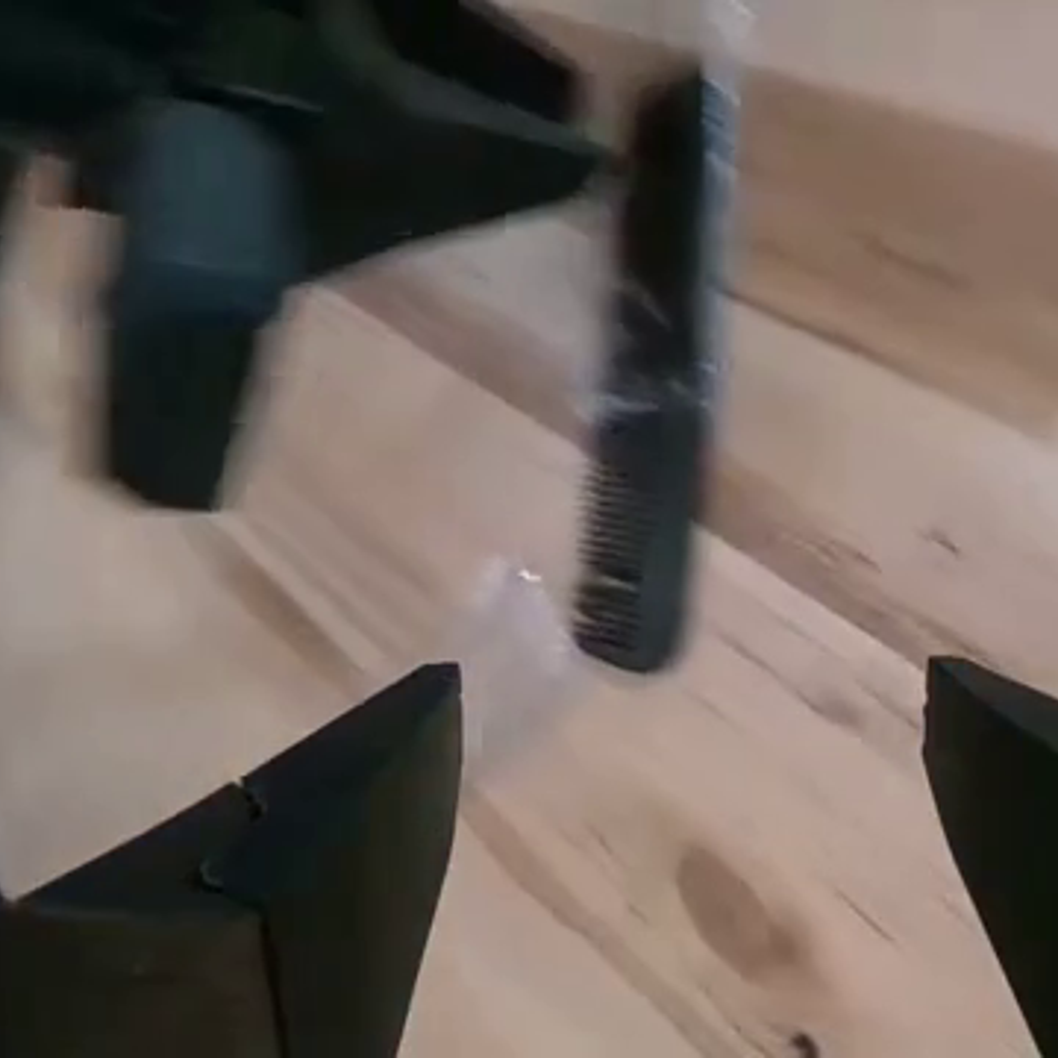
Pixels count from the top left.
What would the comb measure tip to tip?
13.3 cm, roughly.
